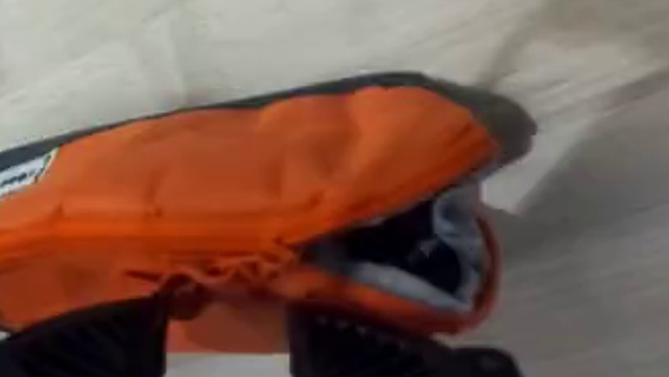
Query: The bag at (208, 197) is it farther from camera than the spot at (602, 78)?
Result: no
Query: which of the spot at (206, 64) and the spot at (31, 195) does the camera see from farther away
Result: the spot at (206, 64)
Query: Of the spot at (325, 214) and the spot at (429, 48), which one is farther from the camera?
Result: the spot at (429, 48)
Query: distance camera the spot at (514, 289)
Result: 264 millimetres
